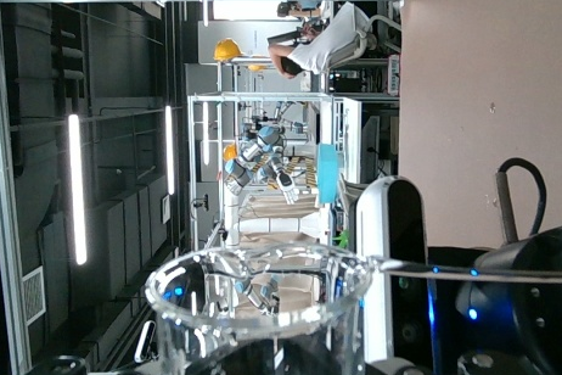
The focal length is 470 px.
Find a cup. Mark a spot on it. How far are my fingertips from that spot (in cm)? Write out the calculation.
Where the fingertips would meet: at (283, 329), depth ≈ 16.4 cm
Cup: at (260, 339), depth ≈ 9.4 cm
Ahead = object depth - fingertip depth = 9.4 - 16.4 = -7.0 cm
Right of the fingertips ≈ 0.0 cm
Down from the fingertips ≈ -2.4 cm
Straight-line distance = √(ahead² + right² + down²) = √((-7.0)² + 0.0² + (-2.4)²) = 7.4 cm
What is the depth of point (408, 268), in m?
0.227
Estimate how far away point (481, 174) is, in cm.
78.2
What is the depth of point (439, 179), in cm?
101.2
